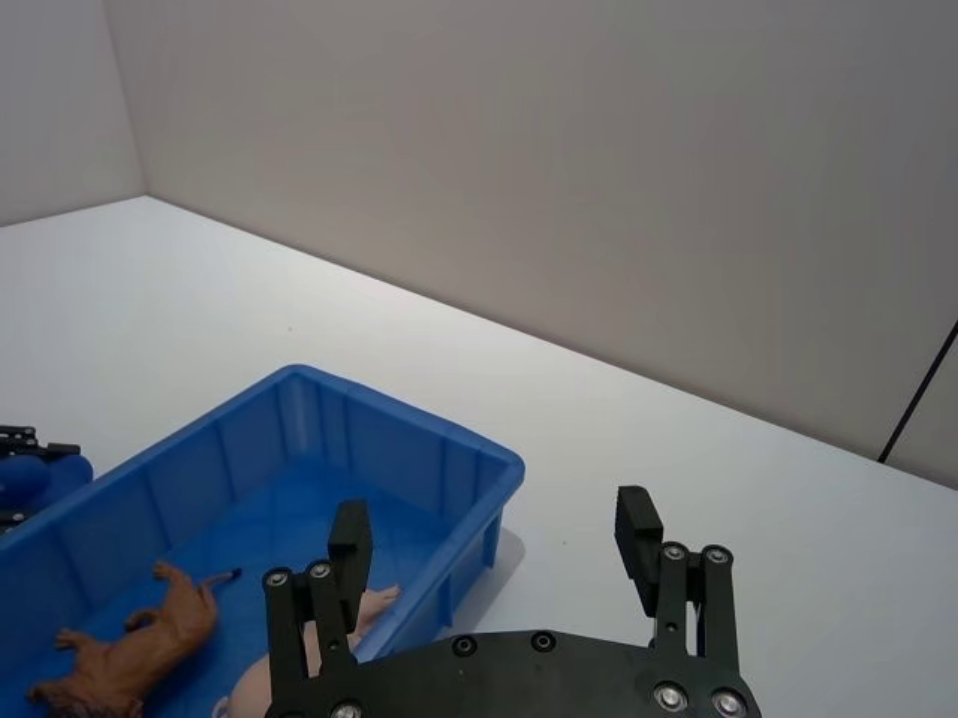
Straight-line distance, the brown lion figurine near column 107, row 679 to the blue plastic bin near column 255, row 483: 0.146 meters.
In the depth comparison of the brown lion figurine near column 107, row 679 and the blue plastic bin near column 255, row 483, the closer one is the brown lion figurine.
